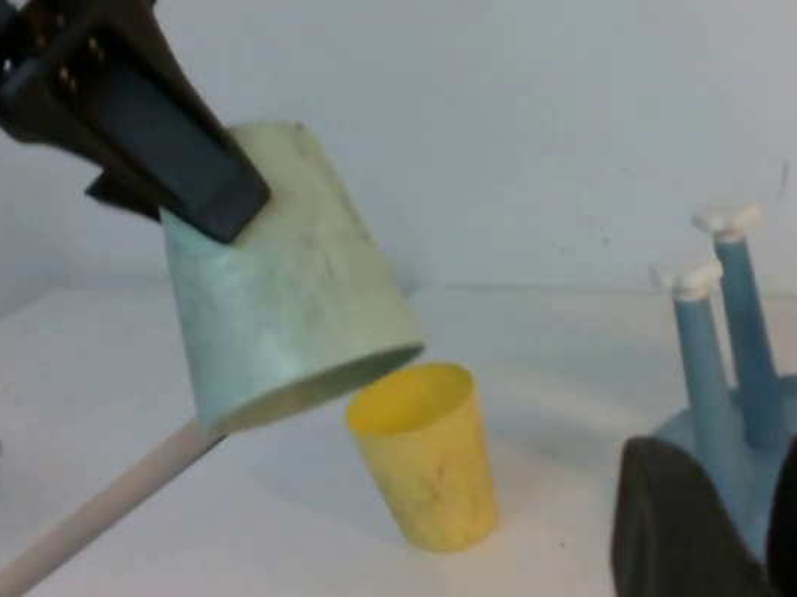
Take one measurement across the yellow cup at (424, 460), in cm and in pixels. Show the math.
True span ≈ 6.8 cm
Edge pixels: (369, 471), (486, 448)
Apparent span = √((486 − 369)² + (471 − 448)²) = 119 px
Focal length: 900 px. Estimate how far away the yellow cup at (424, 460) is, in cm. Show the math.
Depth = focal length × true span ÷ apparent span = 900 × 6.8 ÷ 119 = 51.4 cm
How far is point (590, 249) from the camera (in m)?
0.783
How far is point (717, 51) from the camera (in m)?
0.642
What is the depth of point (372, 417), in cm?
54.6
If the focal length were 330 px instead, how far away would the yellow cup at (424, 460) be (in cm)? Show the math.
Depth = focal length × true span ÷ apparent span = 330 × 6.8 ÷ 119 = 18.9 cm
